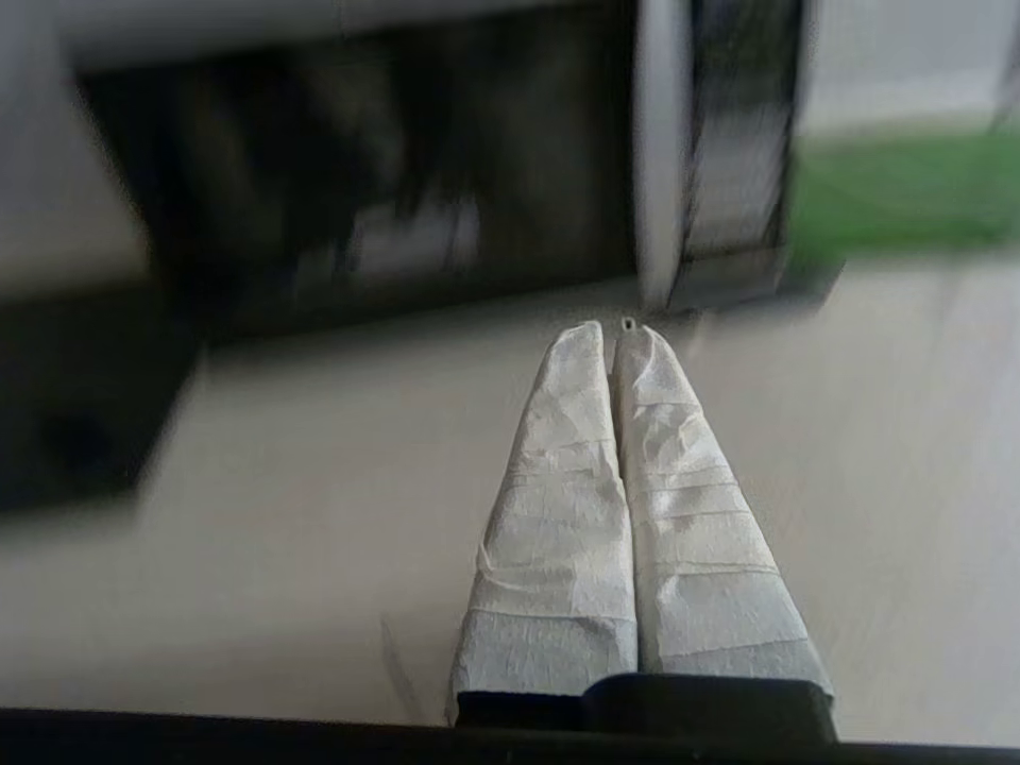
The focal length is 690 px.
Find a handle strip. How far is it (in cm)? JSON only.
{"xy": [660, 149], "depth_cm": 48.1}
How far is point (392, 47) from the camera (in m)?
0.442
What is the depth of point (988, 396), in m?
0.484
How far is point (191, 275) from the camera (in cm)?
49.9
